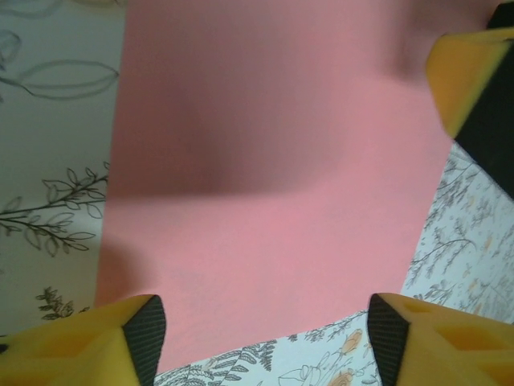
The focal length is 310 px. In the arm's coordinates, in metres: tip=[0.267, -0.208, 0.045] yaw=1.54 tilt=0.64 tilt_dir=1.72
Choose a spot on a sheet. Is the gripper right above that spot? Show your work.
Sheet: pixel (265, 178)
Spot straight below the gripper: (217, 264)
Offset right in the picture ≈ 0.022 m
Offset up in the picture ≈ 0.030 m
Picture right, in the arm's axes = (cos(yaw), sin(yaw)) = (cos(1.54), sin(1.54)) = (0.031, 1.000)
Picture up, in the arm's axes = (-sin(yaw), cos(yaw)) = (-1.000, 0.031)
Move = offset right × picture right + offset up × picture up = 0.022 × (0.031, 1.000) + 0.030 × (-1.000, 0.031) = (-0.029, 0.023) m
New position = tip + move = (0.267, -0.208) + (-0.029, 0.023) = (0.238, -0.185) m
Length of the move = √((-0.029)² + 0.023²) = 0.037 m
Lined up (within 0.02 m)? 0.037 ≥ 0.02, so no
